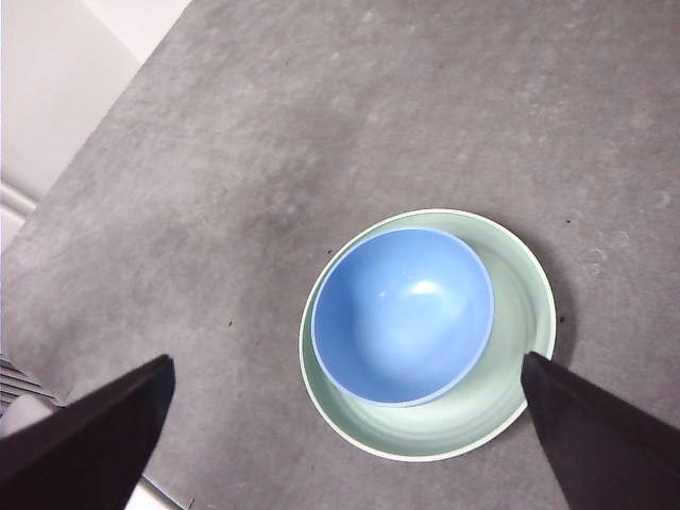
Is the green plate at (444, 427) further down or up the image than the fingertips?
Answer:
down
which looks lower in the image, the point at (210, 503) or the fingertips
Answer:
the point at (210, 503)
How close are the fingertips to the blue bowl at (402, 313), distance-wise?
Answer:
27 cm
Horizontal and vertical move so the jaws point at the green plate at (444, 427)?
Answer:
7 cm right, then 17 cm down
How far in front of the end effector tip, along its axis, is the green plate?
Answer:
17 cm
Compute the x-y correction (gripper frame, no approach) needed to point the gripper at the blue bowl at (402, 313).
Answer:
4 cm right, then 12 cm down
